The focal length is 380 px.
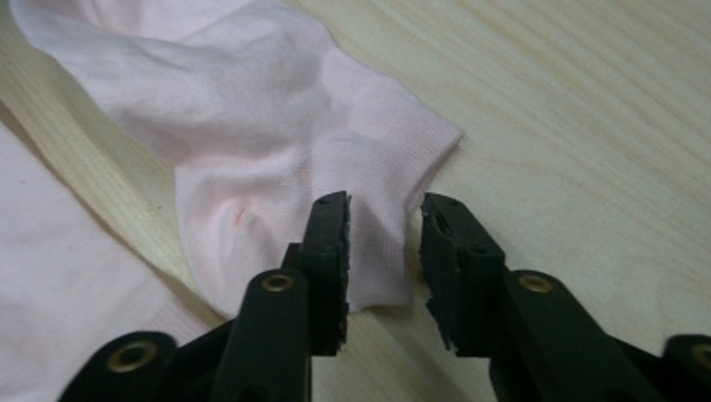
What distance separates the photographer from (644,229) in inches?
4.51

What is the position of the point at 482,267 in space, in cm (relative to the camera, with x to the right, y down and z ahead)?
(2.4, 1.3, 7.1)

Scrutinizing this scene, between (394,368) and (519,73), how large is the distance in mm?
105

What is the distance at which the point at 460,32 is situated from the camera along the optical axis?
0.445 ft

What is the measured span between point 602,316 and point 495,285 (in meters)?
0.061

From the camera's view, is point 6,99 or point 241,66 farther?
point 6,99

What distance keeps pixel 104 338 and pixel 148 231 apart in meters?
0.034

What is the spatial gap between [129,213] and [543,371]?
0.418ft

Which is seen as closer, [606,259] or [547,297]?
[547,297]

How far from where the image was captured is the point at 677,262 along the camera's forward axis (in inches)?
4.40

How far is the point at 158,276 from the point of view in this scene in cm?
11.7

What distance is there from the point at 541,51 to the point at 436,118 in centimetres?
5.0

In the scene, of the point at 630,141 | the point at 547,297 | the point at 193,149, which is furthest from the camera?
the point at 630,141

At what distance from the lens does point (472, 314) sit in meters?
0.072

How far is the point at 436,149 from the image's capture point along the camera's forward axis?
10.8 centimetres

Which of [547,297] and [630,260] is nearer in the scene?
[547,297]

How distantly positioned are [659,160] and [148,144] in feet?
0.506

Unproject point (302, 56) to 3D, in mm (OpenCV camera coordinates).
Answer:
(-16, -45, 116)

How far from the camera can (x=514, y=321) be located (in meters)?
0.062

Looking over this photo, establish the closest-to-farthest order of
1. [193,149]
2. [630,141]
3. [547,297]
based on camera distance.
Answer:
[547,297] < [193,149] < [630,141]

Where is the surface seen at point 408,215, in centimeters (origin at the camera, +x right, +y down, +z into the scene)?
(1.4, 0.4, 9.9)

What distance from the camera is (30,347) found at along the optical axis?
0.116 metres

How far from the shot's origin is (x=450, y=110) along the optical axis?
0.128 meters
